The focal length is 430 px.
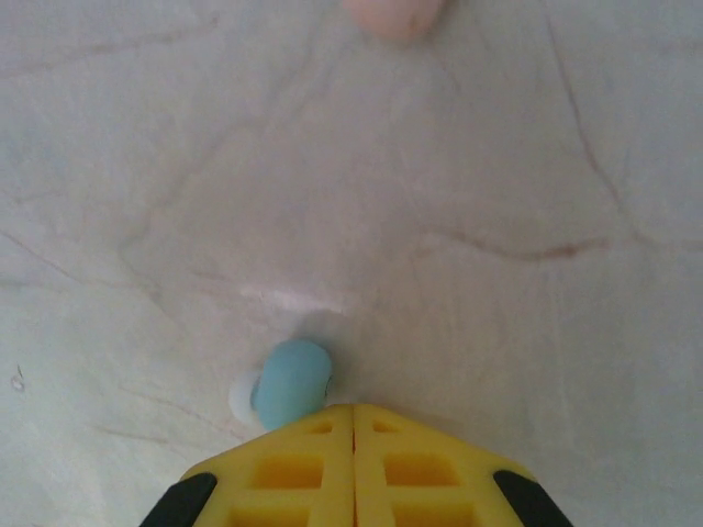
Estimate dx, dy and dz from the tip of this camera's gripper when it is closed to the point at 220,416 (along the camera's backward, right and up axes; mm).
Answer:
(-18, -34, -4)

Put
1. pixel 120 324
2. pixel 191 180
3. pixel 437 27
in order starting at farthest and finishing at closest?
pixel 120 324, pixel 191 180, pixel 437 27

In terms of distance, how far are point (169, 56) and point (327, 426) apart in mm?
76

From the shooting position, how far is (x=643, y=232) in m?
0.067

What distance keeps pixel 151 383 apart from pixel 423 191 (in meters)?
0.089

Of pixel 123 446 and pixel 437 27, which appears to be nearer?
pixel 437 27

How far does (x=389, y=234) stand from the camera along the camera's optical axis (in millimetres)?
80

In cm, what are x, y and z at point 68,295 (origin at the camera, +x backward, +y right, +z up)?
(-11.5, -7.4, -0.8)

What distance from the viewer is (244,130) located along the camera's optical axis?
82mm

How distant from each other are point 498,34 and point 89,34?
7.9 cm

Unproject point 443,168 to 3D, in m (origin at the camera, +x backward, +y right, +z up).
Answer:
(-0.073, 0.016, 0.016)

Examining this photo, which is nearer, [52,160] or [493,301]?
[493,301]

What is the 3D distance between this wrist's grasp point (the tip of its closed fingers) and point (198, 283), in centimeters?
4.7

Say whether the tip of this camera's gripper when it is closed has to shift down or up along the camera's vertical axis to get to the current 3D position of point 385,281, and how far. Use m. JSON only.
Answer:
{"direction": "up", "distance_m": 0.032}

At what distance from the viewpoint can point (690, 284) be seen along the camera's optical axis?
0.220ft

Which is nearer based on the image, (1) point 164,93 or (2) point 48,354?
(1) point 164,93

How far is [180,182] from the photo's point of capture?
9.1 centimetres

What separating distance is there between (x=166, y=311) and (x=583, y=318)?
90mm

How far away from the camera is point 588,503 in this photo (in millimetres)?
85

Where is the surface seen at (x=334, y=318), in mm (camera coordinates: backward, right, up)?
(-90, -2, -11)

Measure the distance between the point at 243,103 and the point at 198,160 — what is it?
1.6 cm

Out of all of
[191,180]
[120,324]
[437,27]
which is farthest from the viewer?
[120,324]

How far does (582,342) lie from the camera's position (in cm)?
7.5

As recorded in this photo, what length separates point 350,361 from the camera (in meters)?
0.092

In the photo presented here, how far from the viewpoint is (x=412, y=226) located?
78 millimetres

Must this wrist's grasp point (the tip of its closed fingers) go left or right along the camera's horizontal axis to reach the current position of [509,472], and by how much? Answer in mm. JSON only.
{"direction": "right", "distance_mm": 22}

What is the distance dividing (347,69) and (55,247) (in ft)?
0.291
